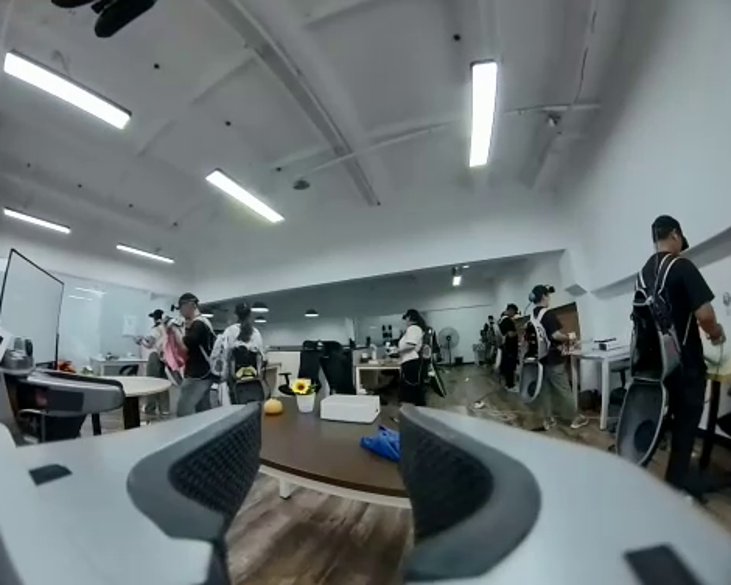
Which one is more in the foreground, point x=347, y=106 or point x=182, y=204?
point x=347, y=106
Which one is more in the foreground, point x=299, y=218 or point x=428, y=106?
point x=428, y=106
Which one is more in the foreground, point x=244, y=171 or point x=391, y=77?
point x=391, y=77
